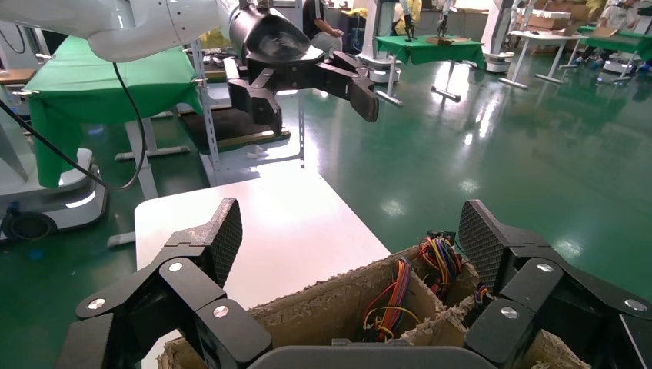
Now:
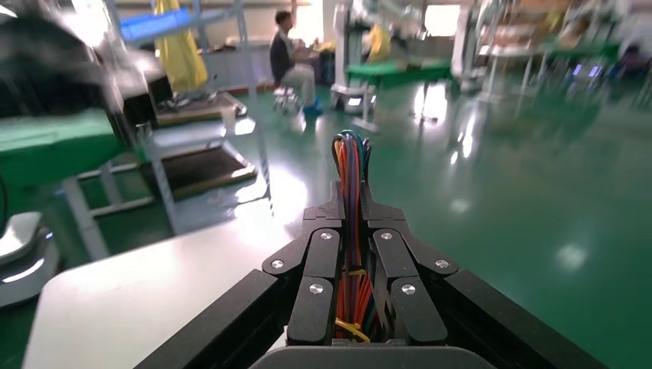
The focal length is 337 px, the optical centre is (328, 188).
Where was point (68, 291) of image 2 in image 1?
[156, 216]
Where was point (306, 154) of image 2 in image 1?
[330, 120]
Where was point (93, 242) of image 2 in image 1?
[145, 180]
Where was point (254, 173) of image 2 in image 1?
[288, 133]
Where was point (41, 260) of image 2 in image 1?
[94, 193]
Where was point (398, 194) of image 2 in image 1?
[416, 167]
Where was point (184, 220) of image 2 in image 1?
[224, 169]
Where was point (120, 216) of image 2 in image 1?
[155, 160]
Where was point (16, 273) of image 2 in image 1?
[75, 201]
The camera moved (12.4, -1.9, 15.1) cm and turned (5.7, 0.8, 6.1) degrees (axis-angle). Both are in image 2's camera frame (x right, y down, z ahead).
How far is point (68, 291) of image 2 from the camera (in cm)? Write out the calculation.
In image 1: (156, 216)
Lens distortion: small
Corrected for the turn = (156, 216) rotated by (-5.7, -0.8, -6.1) degrees = (153, 269)
Shift in x = 153 - 68 = 85 px
Pixels from centre = 153 - 328 = -175 px
Depth = (focal length × move right - pixels from centre × move ahead) / shift = (337 × 12.4 - (-175) × 15.1) / 85 = (4178.8 - (-2642.5)) / 85 = 6821.3 / 85 = 80.3 cm
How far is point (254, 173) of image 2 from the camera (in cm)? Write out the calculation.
In image 1: (288, 133)
Lens distortion: small
Corrected for the turn = (288, 133) rotated by (-5.7, -0.8, -6.1) degrees = (280, 172)
Shift in x = 280 - 254 = 26 px
Pixels from centre = 280 - 328 = -48 px
Depth = (focal length × move right - pixels from centre × move ahead) / shift = (337 × 12.4 - (-48) × 15.1) / 26 = (4178.8 - (-724.8)) / 26 = 4903.6 / 26 = 188.6 cm
